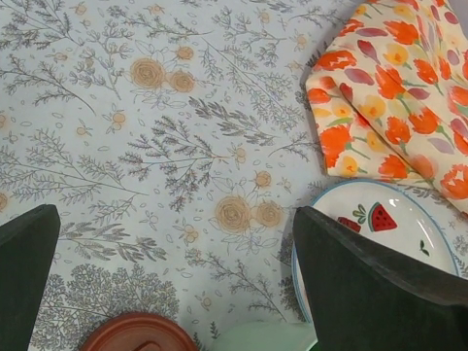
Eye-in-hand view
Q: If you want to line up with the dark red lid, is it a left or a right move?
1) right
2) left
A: 2)
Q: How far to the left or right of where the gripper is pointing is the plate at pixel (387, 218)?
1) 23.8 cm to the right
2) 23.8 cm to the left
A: 1)
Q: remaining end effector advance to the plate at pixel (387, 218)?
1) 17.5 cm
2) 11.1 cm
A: 1)
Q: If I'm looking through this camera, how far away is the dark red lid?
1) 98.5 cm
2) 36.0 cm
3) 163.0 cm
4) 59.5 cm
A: 2)
